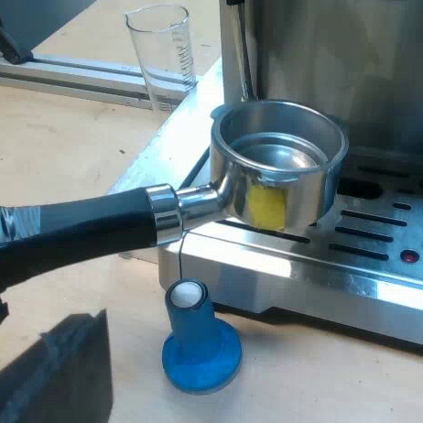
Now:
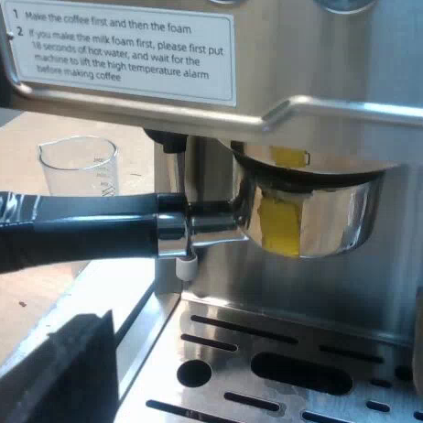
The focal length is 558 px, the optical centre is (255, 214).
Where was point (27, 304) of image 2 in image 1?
[125, 151]
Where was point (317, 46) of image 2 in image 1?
out of view
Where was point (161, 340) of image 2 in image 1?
hidden
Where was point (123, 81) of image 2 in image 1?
out of view
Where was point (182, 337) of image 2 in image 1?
hidden
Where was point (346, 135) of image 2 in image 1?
out of view
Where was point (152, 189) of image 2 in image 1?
[220, 59]
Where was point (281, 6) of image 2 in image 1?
out of view
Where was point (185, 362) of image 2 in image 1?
hidden
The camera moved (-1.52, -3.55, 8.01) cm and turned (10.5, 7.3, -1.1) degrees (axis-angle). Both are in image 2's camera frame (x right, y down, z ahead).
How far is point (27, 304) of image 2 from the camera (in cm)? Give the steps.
Match in image 1: (125, 151)
Lens distortion: small
With the camera's turn undone = (125, 151) rotated by (-10.5, -7.3, 1.1) degrees = (48, 250)
Parallax in y = 250 − 304 = -54 px
Pixels from centre = 250 − 214 = 36 px
Depth = (focal length × move down − pixels from centre × move ahead) / parallax = (558 × (-3.55) − 36 × 8.01) / (-54) = (-1980.9 − 288.36) / (-54) = -2269.26 / (-54) = 42.0 cm
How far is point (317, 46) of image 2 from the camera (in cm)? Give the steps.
Match in image 1: out of view, so can't triangulate
Estimated depth ≈ 14.5 cm
